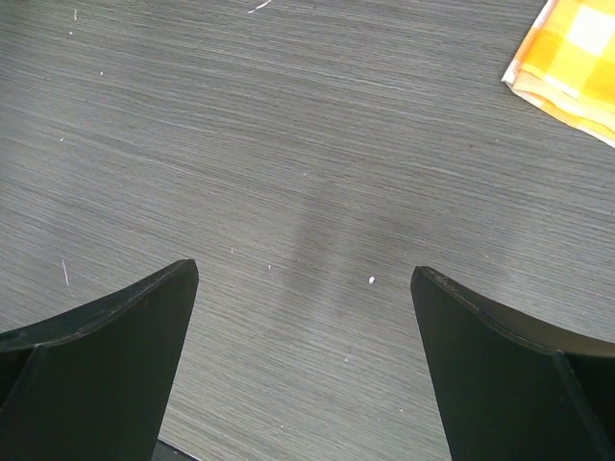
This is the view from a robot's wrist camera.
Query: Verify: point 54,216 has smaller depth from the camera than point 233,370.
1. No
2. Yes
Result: 1
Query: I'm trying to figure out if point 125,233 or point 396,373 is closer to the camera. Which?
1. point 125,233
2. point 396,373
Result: 2
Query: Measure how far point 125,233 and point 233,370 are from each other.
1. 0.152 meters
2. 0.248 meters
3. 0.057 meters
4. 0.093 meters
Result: 1
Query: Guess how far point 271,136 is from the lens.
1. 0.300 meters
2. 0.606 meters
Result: 1
